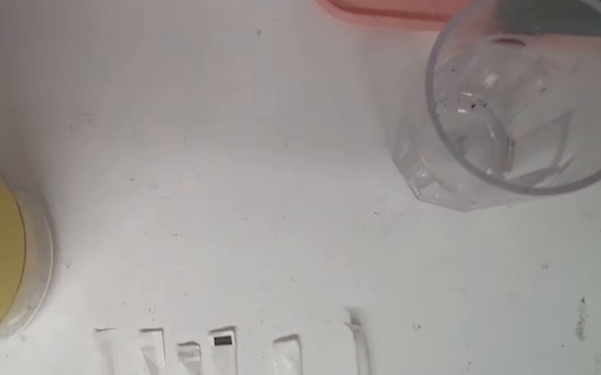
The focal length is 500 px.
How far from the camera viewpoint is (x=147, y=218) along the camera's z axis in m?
0.296

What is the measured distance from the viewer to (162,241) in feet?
0.964

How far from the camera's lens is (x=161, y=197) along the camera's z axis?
0.982 feet

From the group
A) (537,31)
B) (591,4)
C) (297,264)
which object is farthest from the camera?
(297,264)

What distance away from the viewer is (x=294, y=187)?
308 mm

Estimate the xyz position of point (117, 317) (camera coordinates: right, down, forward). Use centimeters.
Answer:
(-11.0, 7.3, 28.2)

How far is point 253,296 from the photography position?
29.3 centimetres

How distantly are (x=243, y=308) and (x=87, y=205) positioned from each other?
11.4 centimetres

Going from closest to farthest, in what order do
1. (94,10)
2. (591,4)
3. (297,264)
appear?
(591,4), (297,264), (94,10)

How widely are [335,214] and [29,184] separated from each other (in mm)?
191

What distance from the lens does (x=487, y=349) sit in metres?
0.300

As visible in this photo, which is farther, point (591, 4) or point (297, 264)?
point (297, 264)

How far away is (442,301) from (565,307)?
6.3cm

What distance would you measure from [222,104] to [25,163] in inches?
5.16

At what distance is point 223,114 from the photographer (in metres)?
0.314

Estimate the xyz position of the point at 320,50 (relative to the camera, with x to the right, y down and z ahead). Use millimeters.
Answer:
(8, -77, 327)

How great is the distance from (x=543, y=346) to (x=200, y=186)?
0.672ft

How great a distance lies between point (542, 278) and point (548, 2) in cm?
13.7

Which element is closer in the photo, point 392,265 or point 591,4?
point 591,4

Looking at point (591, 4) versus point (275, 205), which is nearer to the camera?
point (591, 4)

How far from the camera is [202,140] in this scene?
30.9cm

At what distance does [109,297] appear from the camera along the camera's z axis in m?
0.284

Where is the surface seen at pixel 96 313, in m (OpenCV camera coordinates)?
(-0.123, 0.071, 0.281)
